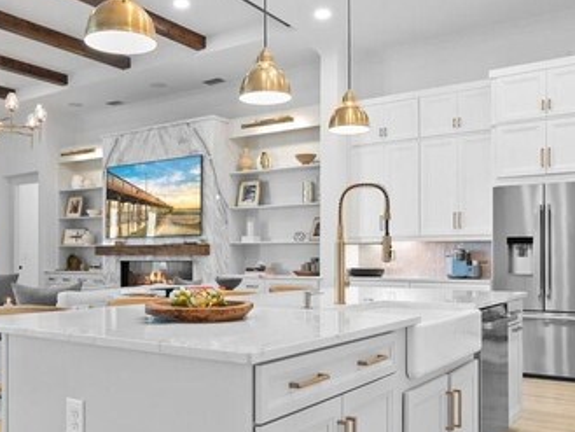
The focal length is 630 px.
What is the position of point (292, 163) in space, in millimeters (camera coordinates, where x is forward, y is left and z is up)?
(7646, -46, 617)

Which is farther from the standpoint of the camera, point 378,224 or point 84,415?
point 378,224

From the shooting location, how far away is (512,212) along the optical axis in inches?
230

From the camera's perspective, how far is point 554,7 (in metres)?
6.30

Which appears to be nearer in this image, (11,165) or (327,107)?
(327,107)

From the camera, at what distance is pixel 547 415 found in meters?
4.43

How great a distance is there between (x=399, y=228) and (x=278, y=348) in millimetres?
5207

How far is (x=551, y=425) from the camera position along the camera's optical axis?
13.6ft

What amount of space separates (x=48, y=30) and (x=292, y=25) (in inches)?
98.6

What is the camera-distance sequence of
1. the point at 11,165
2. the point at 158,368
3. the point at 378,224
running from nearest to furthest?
the point at 158,368 → the point at 378,224 → the point at 11,165

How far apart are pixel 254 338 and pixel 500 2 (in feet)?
17.5

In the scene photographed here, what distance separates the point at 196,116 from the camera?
8668mm

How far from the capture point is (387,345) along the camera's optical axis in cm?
223

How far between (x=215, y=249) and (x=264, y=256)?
65 cm

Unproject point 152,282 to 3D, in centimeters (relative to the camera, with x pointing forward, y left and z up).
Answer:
(726, 159, -79)

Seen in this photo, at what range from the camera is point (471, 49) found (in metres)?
6.85

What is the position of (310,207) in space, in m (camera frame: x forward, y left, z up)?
(7.53, -0.25, 0.09)

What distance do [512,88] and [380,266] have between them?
7.46 ft

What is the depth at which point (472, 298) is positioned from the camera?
11.8ft

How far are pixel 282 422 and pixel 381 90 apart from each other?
6.08 metres

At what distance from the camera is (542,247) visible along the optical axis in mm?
5702

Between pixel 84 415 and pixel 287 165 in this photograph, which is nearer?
pixel 84 415

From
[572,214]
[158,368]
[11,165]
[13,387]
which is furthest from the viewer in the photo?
[11,165]
